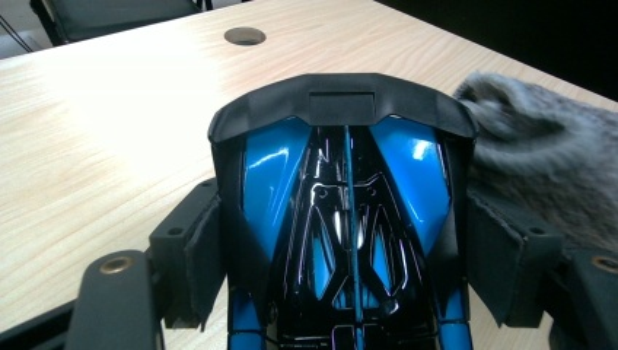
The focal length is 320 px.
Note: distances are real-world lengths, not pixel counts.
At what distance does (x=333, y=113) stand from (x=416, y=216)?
1.30 inches

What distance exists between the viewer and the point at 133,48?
332 mm

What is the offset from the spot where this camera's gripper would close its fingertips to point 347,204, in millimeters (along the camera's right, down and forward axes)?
(0, 0, -35)

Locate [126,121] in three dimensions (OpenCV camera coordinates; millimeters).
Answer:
(-149, -44, 256)

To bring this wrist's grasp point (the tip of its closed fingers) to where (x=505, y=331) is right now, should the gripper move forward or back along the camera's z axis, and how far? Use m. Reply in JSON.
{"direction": "forward", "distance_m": 0.062}

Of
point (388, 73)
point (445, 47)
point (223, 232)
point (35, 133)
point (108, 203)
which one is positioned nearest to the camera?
point (223, 232)

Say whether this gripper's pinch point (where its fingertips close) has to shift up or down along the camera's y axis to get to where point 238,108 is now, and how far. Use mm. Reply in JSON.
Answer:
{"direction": "up", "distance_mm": 24}

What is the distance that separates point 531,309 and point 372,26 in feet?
1.455

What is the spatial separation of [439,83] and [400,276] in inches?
12.90

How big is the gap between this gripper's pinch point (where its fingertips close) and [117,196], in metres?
0.166

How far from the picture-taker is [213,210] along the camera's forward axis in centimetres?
7.6

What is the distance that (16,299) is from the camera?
0.160 meters

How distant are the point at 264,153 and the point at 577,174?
94 millimetres

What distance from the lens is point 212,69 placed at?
32.1cm

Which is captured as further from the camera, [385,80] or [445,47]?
[445,47]

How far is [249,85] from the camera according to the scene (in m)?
0.310

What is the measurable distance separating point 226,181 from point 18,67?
0.339 meters

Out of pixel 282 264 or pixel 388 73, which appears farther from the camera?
pixel 388 73

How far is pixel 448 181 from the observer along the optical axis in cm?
7.9

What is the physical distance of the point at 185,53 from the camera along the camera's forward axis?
0.337m

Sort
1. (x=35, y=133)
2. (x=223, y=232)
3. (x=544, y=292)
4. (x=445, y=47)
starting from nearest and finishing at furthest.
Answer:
(x=544, y=292)
(x=223, y=232)
(x=35, y=133)
(x=445, y=47)

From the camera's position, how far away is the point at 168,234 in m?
0.064

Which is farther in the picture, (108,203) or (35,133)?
(35,133)

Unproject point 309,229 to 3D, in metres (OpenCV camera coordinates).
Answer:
(0.000, 0.013, 0.076)

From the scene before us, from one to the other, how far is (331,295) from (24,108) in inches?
12.09

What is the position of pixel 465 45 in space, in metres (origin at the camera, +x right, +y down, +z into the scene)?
(0.213, -0.177, 0.429)

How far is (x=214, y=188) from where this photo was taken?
0.084 m
